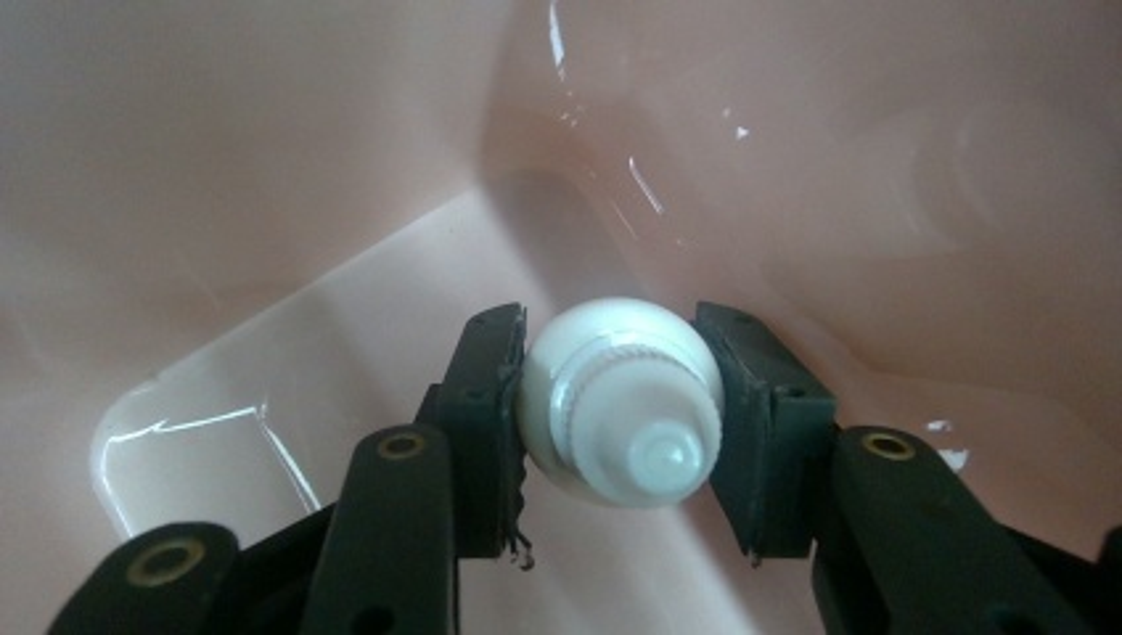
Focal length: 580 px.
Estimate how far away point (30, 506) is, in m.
0.140
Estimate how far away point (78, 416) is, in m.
0.141
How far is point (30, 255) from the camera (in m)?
0.147
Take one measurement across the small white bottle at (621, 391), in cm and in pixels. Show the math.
Real span ≈ 3.1 cm
Edge pixels: (621, 297), (621, 506)
Apparent span = 506 − 297 = 209 px
